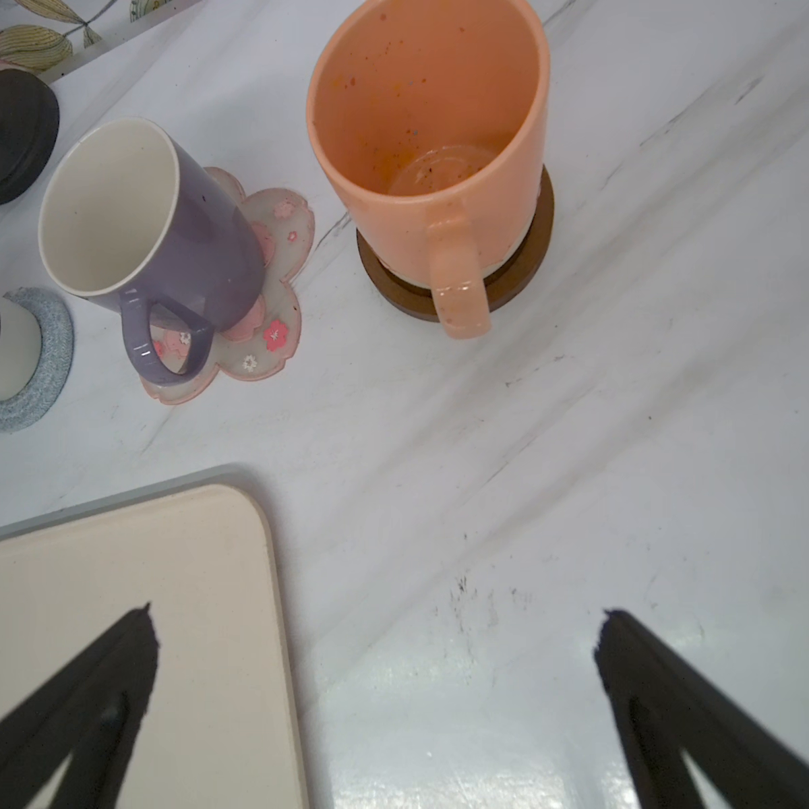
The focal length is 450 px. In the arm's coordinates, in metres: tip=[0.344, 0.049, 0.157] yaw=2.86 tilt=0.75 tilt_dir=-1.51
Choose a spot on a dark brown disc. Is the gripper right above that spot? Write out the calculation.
Dark brown disc: at (520, 273)
Going straight down, the gripper lands at: (454, 554)
Gap right in the picture ≈ 0.042 m
Gap up in the picture ≈ 0.133 m
Picture right, in the arm's axes = (cos(yaw), sin(yaw)) = (cos(2.86), sin(2.86)) = (-0.961, 0.278)
Picture up, in the arm's axes = (-sin(yaw), cos(yaw)) = (-0.278, -0.961)
Move = gap right · picture right + gap up · picture up = 0.042 · (-0.961, 0.278) + 0.133 · (-0.278, -0.961) = (-0.077, -0.116) m
Target = tip + move = (0.344, 0.049) + (-0.077, -0.116) = (0.267, -0.067) m
Length of the move = √((-0.077)² + (-0.116)²) = 0.139 m
Lined up (within 0.02 m)? 0.139 ≥ 0.02, so no
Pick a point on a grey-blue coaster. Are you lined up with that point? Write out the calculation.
Grey-blue coaster: at (37, 365)
Going straight down, the gripper lands at: (454, 554)
Gap right in the picture ≈ -0.294 m
Gap up in the picture ≈ 0.116 m
Picture right, in the arm's axes = (cos(yaw), sin(yaw)) = (cos(2.86), sin(2.86)) = (-0.961, 0.278)
Picture up, in the arm's axes = (-sin(yaw), cos(yaw)) = (-0.278, -0.961)
Move = gap right · picture right + gap up · picture up = -0.294 · (-0.961, 0.278) + 0.116 · (-0.278, -0.961) = (0.250, -0.193) m
Target = tip + move = (0.344, 0.049) + (0.250, -0.193) = (0.594, -0.144) m
Length of the move = √(0.250² + (-0.193)²) = 0.316 m
Lined up (within 0.02 m)? 0.316 ≥ 0.02, so no
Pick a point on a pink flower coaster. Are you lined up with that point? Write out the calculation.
Pink flower coaster: at (263, 330)
Going straight down, the gripper lands at: (454, 554)
Gap right in the picture ≈ -0.112 m
Gap up in the picture ≈ 0.123 m
Picture right, in the arm's axes = (cos(yaw), sin(yaw)) = (cos(2.86), sin(2.86)) = (-0.961, 0.278)
Picture up, in the arm's axes = (-sin(yaw), cos(yaw)) = (-0.278, -0.961)
Move = gap right · picture right + gap up · picture up = -0.112 · (-0.961, 0.278) + 0.123 · (-0.278, -0.961) = (0.073, -0.149) m
Target = tip + move = (0.344, 0.049) + (0.073, -0.149) = (0.417, -0.100) m
Length of the move = √(0.073² + (-0.149)²) = 0.166 m
Lined up (within 0.02 m)? 0.166 ≥ 0.02, so no
